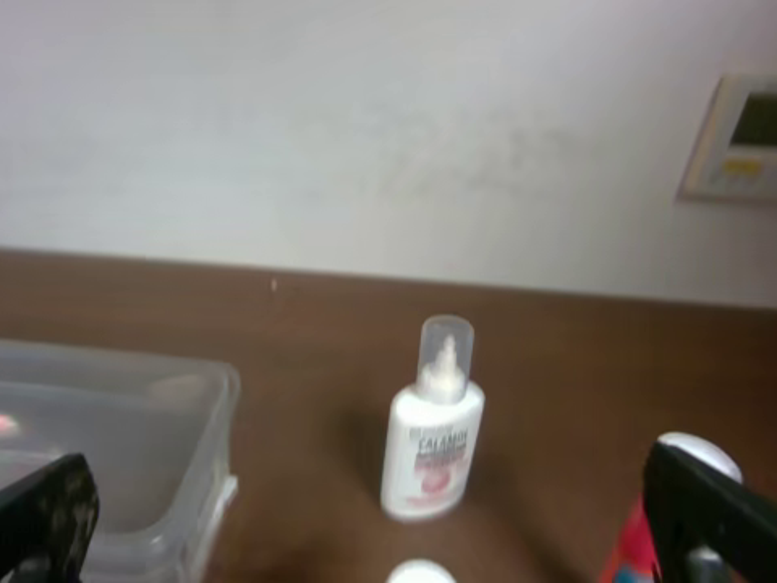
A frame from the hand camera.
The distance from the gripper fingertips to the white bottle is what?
Straight-line range from the fingertips to the white bottle: 0.229 m.
